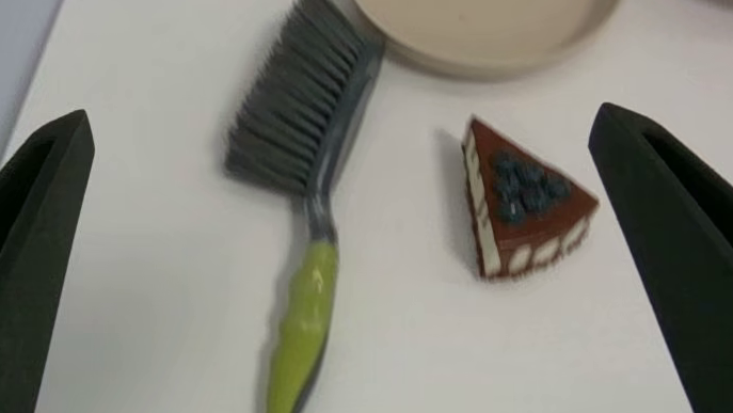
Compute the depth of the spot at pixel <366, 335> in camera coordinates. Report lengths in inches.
Approximately 16.2 inches.
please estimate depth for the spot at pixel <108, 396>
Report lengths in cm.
Approximately 39.1 centimetres.
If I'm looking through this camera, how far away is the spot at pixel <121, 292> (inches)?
Approximately 16.5 inches.
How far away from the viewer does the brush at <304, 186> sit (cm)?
Approximately 43.3 centimetres.
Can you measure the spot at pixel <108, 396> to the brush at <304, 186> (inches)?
Approximately 6.7 inches.
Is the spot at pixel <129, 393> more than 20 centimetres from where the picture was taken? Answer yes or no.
Yes.
